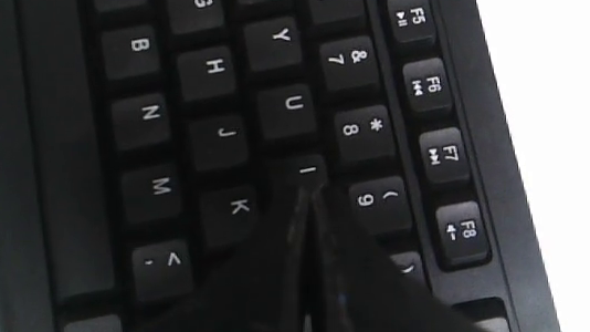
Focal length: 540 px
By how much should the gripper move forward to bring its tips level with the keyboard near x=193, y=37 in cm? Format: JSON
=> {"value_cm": 4.3}
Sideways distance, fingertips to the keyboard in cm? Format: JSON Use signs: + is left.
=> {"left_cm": 3.0}
